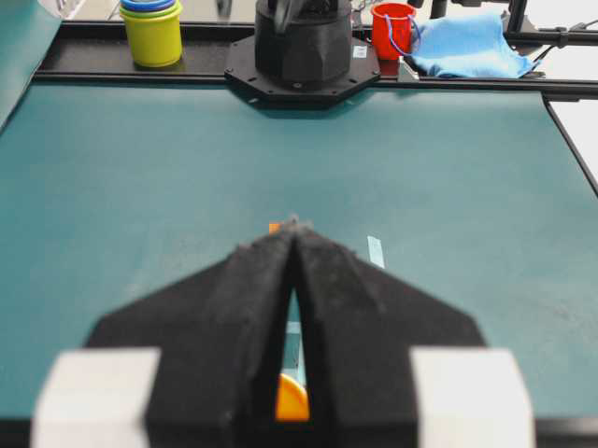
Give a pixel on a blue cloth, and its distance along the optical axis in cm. column 467, row 48, 89.7 centimeters
